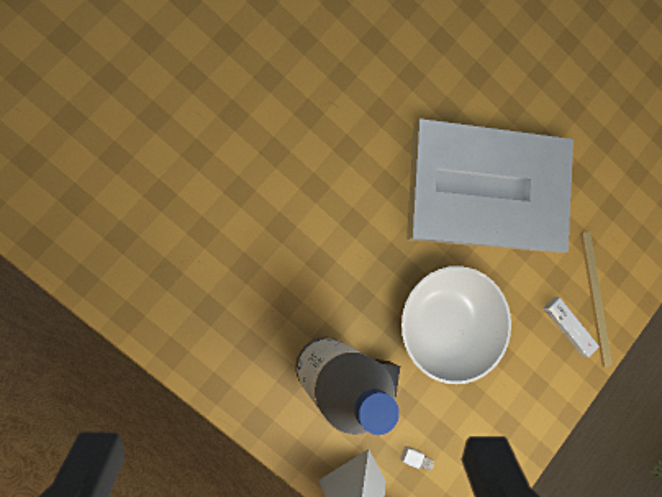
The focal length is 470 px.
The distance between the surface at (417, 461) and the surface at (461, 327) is 6 inches.
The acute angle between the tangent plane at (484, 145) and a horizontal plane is 0°.
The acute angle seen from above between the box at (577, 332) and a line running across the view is 49°.
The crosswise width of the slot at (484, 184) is 1 inch.
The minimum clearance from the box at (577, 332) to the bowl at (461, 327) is 3 inches.
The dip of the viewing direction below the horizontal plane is 77°.
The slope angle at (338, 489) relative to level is 90°.
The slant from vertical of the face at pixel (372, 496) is 24°.
